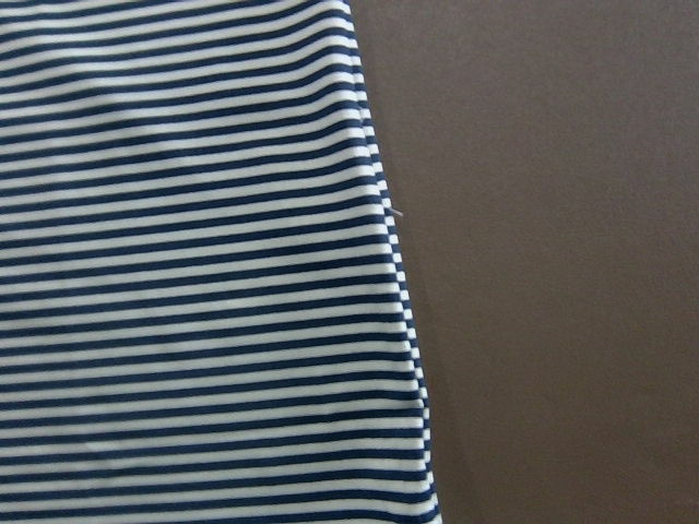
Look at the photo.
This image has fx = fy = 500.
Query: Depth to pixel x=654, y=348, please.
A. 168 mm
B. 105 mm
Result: A
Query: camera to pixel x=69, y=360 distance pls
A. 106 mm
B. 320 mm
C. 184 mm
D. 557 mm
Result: C
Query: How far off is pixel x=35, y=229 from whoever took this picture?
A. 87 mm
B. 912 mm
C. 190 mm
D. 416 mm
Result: C
